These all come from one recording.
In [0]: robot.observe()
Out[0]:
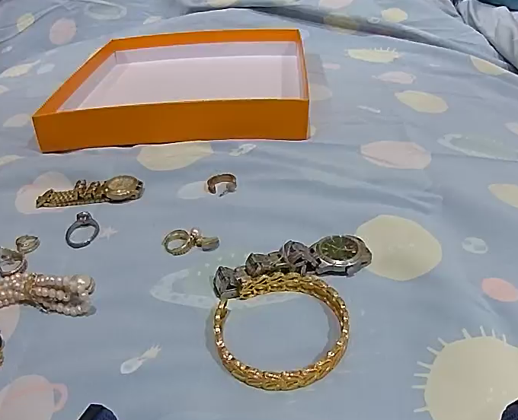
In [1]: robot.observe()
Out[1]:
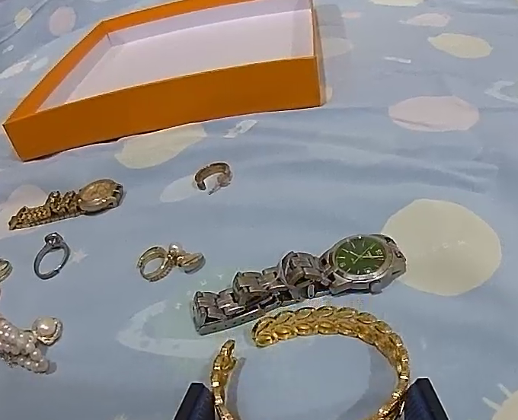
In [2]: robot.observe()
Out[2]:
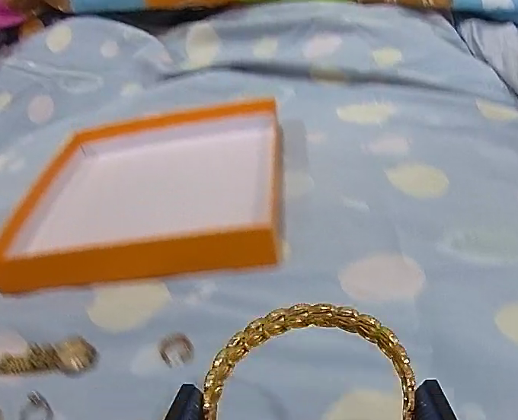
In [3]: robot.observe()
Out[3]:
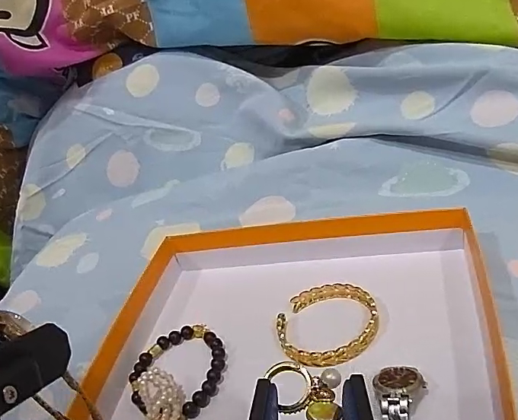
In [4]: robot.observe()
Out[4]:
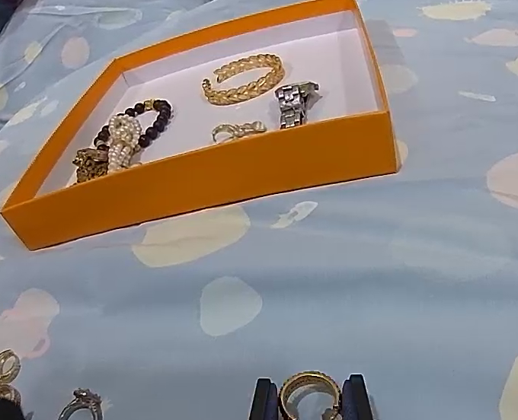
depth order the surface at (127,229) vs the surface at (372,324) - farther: the surface at (127,229)
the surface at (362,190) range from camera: 0.192 m
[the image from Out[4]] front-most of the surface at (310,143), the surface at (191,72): the surface at (310,143)
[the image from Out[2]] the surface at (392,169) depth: 0.358 m
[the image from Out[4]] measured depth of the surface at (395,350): 0.132 m
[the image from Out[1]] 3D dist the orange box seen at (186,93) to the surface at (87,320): 0.141 m
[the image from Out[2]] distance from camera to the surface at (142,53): 0.630 m
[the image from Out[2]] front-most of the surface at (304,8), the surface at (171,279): the surface at (171,279)
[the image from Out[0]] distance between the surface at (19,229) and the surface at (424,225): 0.237 m
